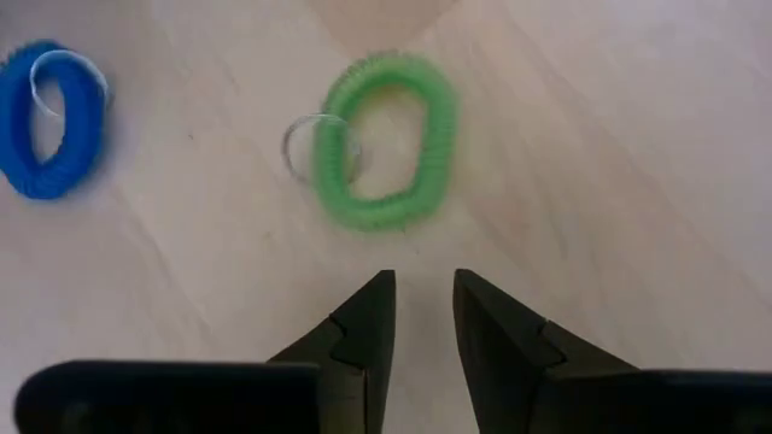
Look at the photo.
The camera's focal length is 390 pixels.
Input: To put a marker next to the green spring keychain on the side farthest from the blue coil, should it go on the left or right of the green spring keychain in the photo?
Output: right
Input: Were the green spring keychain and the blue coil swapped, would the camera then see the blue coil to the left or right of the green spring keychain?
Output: right
